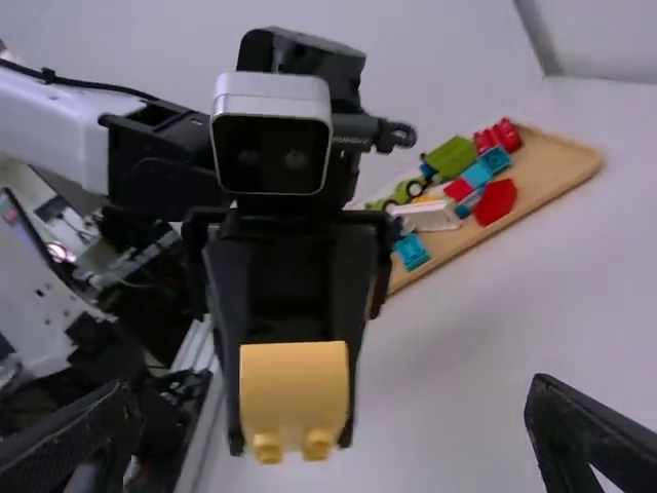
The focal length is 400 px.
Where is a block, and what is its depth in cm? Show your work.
Location: (296, 386)
Endpoints: (239, 404), (348, 400)
Size in pixels = √((348 − 239)² + (404 − 400)²) = 109 px
Real size ≈ 3.2 cm
Depth = focal length × real size / size in pixels = 400 × 3.2 / 109 = 11.7 cm
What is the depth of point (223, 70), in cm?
72.8
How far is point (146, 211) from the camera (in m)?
0.260
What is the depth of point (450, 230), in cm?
52.0
